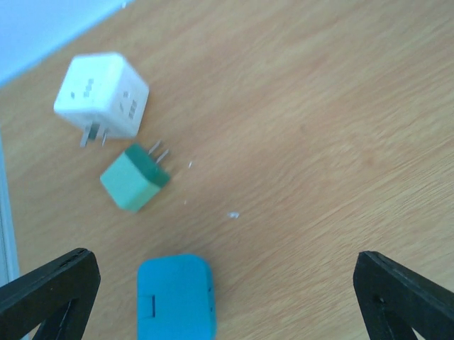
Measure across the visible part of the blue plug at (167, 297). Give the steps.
Physical size ≈ 5.6 cm
Endpoints: (137, 297), (214, 297)
Size in pixels = 214 − 137 = 77 px
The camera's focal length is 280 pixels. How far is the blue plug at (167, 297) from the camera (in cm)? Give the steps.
Depth = focal length × physical size ÷ size in pixels = 280 × 5.6 ÷ 77 = 20.4 cm
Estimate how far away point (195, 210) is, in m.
0.229
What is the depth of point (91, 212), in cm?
25.5
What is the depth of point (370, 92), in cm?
22.5
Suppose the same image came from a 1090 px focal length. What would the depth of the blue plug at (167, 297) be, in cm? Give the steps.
Depth = focal length × physical size ÷ size in pixels = 1090 × 5.6 ÷ 77 = 79.3 cm
